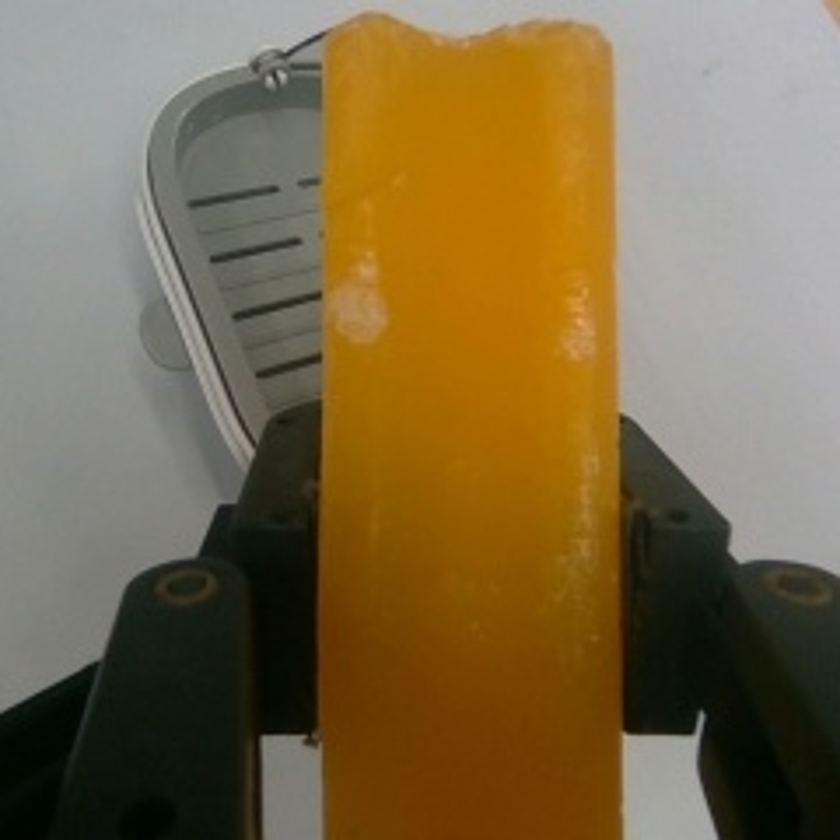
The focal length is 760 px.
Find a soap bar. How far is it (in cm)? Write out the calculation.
Location: (470, 659)
Edges: (323, 427), (614, 427)
Span in pixels = 614 − 323 = 291 px
True span ≈ 2.9 cm
Distance = focal length × true span ÷ span in pixels = 760 × 2.9 ÷ 291 = 7.6 cm
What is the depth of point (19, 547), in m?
0.215
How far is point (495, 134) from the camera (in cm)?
7.6
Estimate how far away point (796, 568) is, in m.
0.076
